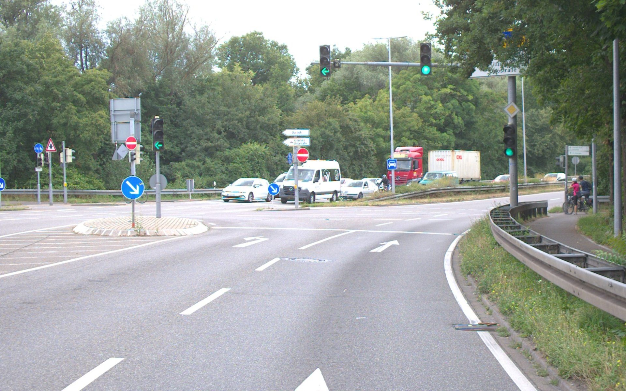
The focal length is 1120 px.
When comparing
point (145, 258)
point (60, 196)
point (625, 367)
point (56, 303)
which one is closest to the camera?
point (625, 367)

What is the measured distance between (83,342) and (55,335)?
25.1 inches

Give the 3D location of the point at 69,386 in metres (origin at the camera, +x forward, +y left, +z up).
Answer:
(7.94, 1.72, -1.38)

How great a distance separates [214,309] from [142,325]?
1.57 meters

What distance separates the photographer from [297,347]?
10.1 metres

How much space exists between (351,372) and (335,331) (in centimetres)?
258

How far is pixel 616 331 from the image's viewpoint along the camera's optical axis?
971 cm

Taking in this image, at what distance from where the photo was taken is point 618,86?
96.2ft

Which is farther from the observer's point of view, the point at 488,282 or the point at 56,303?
the point at 488,282

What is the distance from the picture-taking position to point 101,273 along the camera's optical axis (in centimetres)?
1765

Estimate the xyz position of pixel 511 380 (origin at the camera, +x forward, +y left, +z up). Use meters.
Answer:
(8.83, -1.58, -1.48)

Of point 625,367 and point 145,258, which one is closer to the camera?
point 625,367

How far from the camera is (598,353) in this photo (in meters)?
8.24

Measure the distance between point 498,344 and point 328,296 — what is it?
4432 millimetres

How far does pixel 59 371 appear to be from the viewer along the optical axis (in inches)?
337

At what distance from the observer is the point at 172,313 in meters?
12.5

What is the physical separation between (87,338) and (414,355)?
3056mm

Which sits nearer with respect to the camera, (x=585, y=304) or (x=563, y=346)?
(x=563, y=346)

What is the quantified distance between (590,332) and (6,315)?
614cm

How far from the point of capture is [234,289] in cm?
1540

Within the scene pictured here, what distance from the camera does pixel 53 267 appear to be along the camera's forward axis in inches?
737

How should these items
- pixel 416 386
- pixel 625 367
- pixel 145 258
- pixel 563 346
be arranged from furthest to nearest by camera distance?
1. pixel 145 258
2. pixel 563 346
3. pixel 416 386
4. pixel 625 367

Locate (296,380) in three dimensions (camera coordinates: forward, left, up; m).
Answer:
(8.44, 0.11, -1.42)
